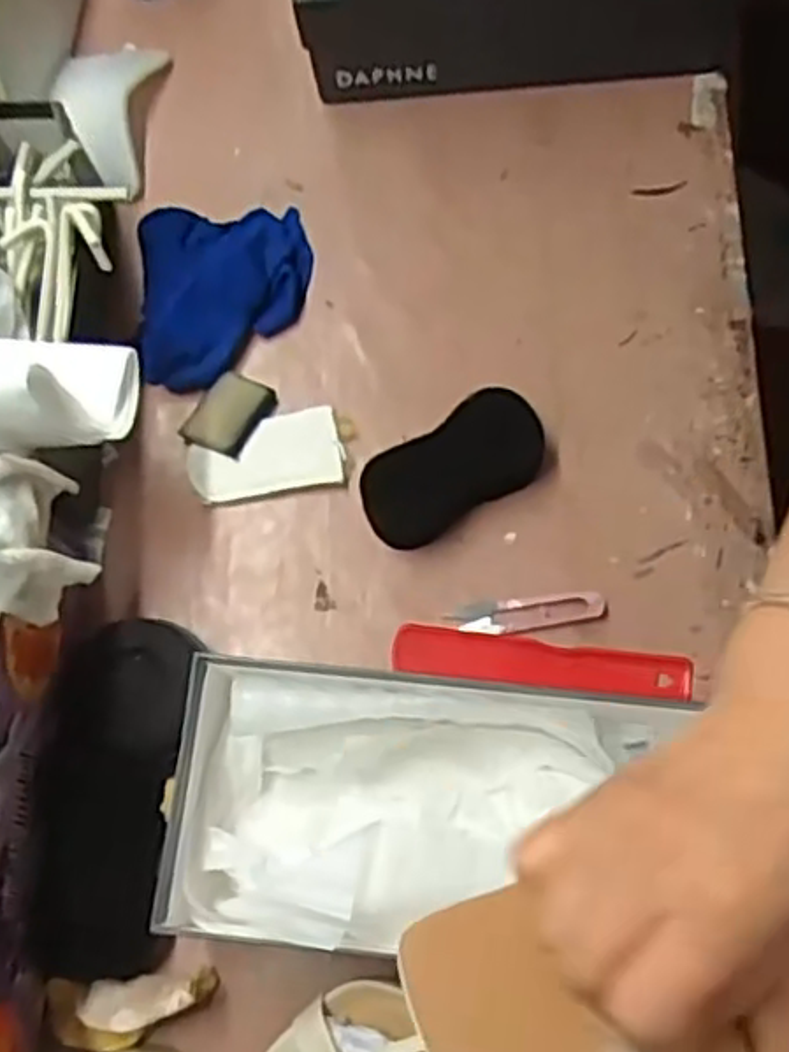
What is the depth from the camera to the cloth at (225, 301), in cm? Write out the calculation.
Edges: (181, 208), (181, 394)
Physical size across the line of sight ~ 13.0 cm
Size in the image = 394 - 208 = 186 px
Focal length ~ 1010 px
Distance = focal length * physical size / size in the image = 1010 * 13.0 / 186 = 70.6 cm
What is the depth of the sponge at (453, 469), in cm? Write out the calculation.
Edges: (367, 519), (539, 417)
Physical size across the line of sight ~ 13.3 cm
Size in the image = sqrt((539 - 367)**2 + (519 - 417)**2) = 200 px
Distance = focal length * physical size / size in the image = 1010 * 13.3 / 200 = 67.2 cm
